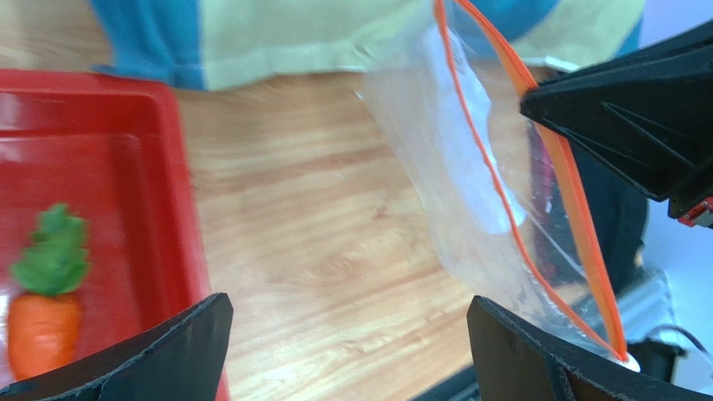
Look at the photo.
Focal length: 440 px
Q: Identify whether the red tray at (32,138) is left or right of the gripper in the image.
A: Left
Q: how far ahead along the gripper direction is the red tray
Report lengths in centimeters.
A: About 17.7 centimeters
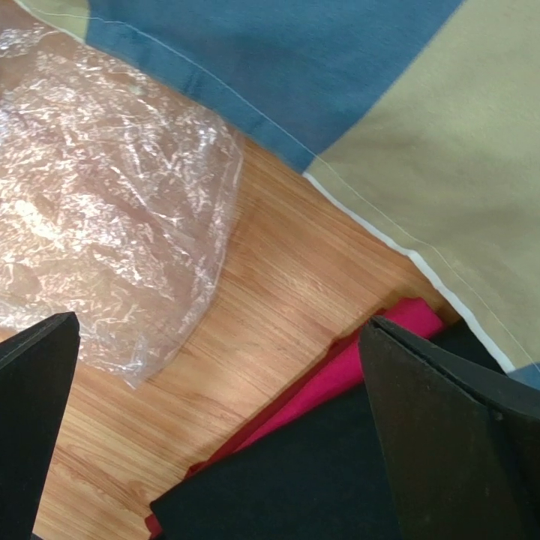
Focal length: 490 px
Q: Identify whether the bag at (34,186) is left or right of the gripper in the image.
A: Left
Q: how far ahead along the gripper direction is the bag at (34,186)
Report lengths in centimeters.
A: About 19.6 centimeters
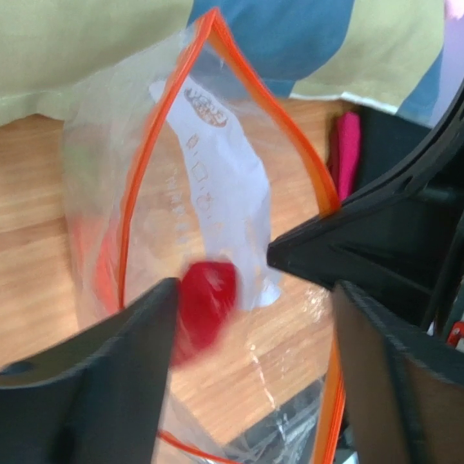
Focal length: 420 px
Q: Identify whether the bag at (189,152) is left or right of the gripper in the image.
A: Left
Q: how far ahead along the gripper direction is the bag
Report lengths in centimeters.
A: About 8.8 centimeters
